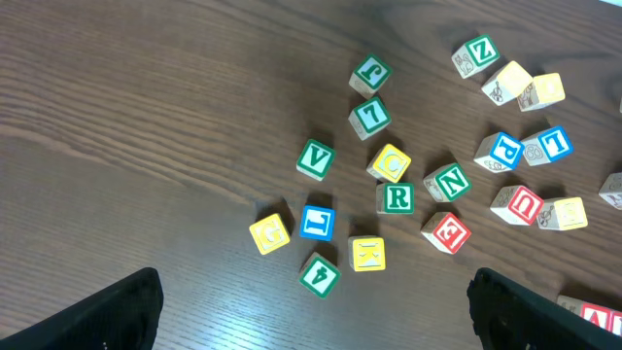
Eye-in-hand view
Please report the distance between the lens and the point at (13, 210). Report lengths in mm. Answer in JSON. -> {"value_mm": 319}
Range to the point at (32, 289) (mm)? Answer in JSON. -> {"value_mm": 311}
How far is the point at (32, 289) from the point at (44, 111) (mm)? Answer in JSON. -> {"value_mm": 183}
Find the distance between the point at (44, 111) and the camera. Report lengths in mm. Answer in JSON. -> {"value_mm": 332}
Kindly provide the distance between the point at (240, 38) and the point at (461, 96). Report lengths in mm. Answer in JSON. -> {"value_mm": 258}
